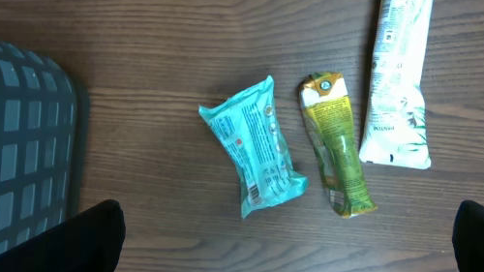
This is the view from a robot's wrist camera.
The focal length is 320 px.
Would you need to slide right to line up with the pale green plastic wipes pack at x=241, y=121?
no
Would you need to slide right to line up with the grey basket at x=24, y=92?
no
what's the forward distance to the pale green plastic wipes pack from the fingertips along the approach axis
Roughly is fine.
207 mm
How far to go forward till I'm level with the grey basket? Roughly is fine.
150 mm
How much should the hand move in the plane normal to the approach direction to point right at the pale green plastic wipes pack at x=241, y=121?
41 mm to the left, 79 mm down
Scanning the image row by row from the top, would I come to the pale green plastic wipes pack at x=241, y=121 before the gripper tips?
yes
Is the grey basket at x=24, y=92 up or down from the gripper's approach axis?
down
